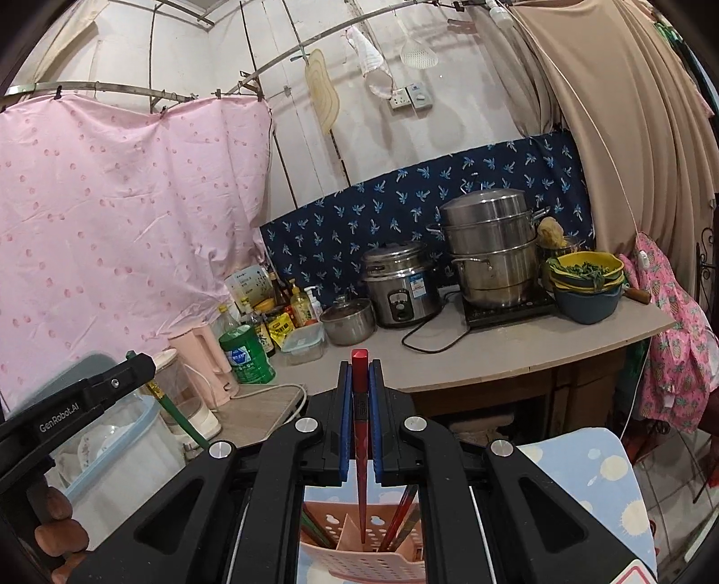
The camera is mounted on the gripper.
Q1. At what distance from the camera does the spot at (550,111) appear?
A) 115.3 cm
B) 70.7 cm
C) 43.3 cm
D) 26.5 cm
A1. B) 70.7 cm

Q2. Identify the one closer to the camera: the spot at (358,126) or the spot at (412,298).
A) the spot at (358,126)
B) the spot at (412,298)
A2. B) the spot at (412,298)

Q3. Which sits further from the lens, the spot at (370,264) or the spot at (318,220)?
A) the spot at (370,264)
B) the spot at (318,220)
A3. B) the spot at (318,220)

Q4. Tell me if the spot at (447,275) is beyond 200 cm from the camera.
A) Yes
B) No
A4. B) No

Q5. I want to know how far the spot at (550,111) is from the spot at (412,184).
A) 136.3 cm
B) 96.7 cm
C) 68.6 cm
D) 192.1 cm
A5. C) 68.6 cm

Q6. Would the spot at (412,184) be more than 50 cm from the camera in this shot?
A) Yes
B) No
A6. A) Yes

